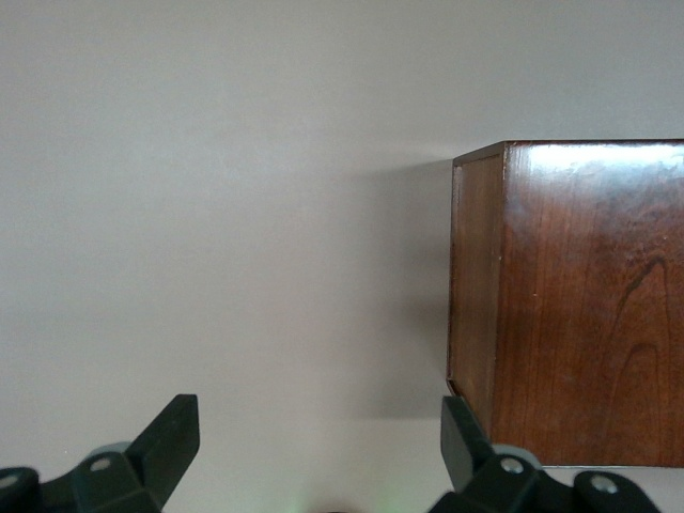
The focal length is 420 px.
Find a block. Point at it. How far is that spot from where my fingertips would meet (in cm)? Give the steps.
Where the fingertips would meet: pixel (319, 417), depth ≈ 16.4 cm
Block: pixel (566, 288), depth ≈ 41.2 cm
Ahead = object depth − fingertip depth = 41.2 − 16.4 = 24.8 cm
Right of the fingertips ≈ 23.2 cm
Down from the fingertips ≈ -3.5 cm
Distance = √(ahead² + right² + down²) = √(24.8² + 23.2² + (-3.5)²) = 34.1 cm
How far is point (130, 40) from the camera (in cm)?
58.3
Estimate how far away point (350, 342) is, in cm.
64.5
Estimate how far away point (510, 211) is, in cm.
40.2
